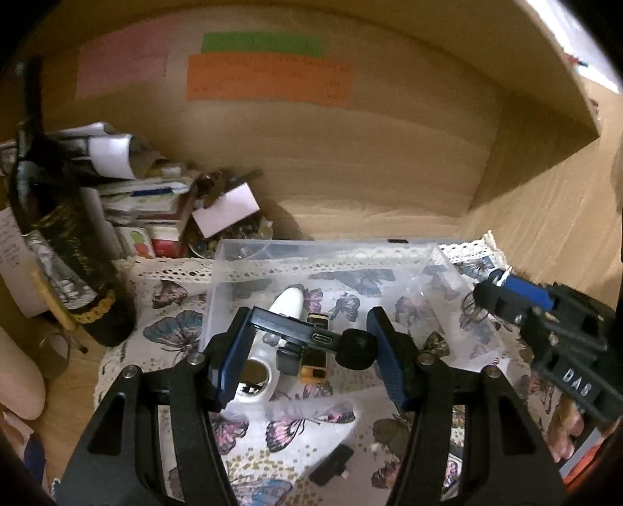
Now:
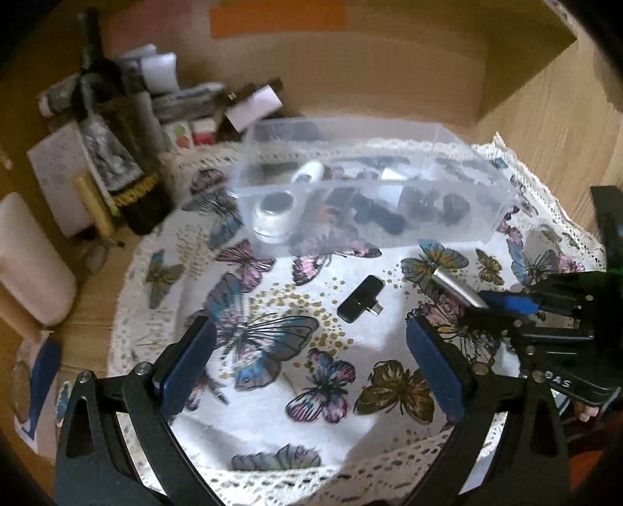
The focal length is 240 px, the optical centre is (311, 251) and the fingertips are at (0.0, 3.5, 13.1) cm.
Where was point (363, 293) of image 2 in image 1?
[334, 460]
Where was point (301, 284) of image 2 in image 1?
[275, 451]
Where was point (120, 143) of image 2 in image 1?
[68, 266]
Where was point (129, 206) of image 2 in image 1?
[86, 323]
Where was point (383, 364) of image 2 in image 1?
out of view
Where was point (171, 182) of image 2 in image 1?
[131, 287]
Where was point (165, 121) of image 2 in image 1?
[119, 225]
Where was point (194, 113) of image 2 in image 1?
[153, 220]
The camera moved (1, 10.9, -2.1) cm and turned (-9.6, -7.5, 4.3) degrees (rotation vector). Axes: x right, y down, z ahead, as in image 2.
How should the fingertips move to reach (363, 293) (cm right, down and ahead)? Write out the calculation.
Same point in image 1: (334, 460)
Lens distortion: too large to triangulate
Depth by eye ≈ 18.2 cm
Right of the camera = (x - centre x) × depth / focal length = (363 - 311) × 18.2 / 240 = 3.9 cm
Down from the camera = (y - centre y) × depth / focal length = (293 - 251) × 18.2 / 240 = 3.2 cm
Offset = (right, down, depth) - fingertips = (3.9, 3.2, 18.2) - (0.0, 3.5, 13.1) = (3.9, -0.3, 5.1) cm
Between the fingers? no
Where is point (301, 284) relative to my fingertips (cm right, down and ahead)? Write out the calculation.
Same point in image 1: (275, 451)
Lens distortion: too large to triangulate
Depth by eye ≈ 18.8 cm
Right of the camera = (x - centre x) × depth / focal length = (301 - 311) × 18.8 / 240 = -0.8 cm
Down from the camera = (y - centre y) × depth / focal length = (284 - 251) × 18.8 / 240 = 2.6 cm
Offset = (right, down, depth) - fingertips = (-0.8, 2.6, 18.8) - (0.0, 3.5, 13.1) = (-0.8, -0.9, 5.7) cm
Between the fingers? no
